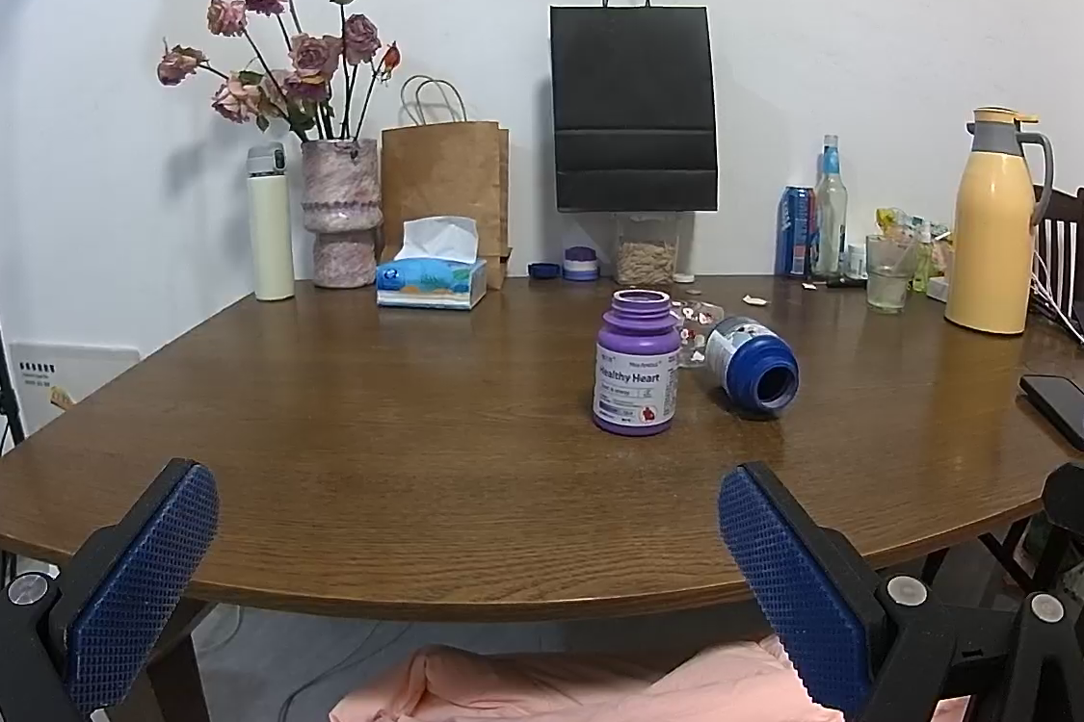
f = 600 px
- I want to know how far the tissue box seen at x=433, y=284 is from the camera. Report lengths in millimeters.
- Somewhere near 798 mm.
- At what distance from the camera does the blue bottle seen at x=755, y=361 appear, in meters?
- The camera is 0.427 m from the blue bottle seen at x=755, y=361.
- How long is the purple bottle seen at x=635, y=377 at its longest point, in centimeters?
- About 10.9 cm.
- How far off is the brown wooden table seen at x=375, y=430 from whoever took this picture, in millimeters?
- I'd say 444 mm.
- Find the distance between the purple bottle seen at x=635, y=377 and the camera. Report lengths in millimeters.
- Looks like 410 mm.
